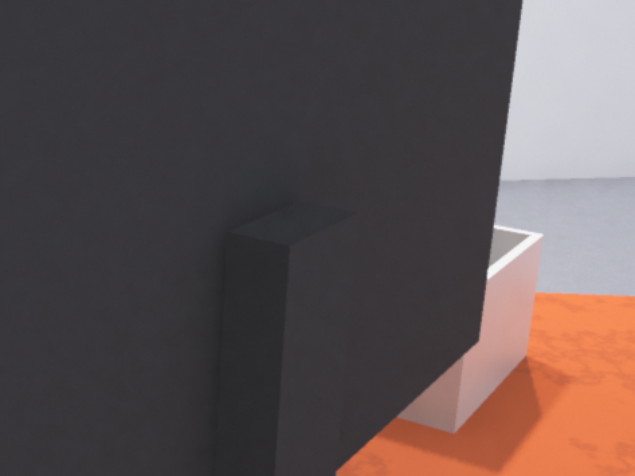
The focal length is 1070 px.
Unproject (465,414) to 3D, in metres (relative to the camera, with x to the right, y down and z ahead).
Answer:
(0.120, 0.144, 0.882)

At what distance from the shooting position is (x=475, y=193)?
626 mm

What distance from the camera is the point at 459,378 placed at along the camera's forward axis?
850 millimetres

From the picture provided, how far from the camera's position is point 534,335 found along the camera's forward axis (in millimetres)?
1088

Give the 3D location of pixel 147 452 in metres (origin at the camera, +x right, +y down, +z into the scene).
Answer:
(-0.057, 0.072, 0.355)

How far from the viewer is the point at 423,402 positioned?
0.87 metres

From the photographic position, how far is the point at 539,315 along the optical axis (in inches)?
45.13

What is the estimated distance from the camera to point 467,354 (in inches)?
33.60

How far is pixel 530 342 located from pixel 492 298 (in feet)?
0.67

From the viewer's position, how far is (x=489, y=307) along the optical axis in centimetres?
88.3

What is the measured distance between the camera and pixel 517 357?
39.61 inches

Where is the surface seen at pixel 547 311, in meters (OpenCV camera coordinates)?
(0.243, 0.079, 1.160)

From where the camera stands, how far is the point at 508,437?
0.86 m

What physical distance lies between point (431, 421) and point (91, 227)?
0.61m
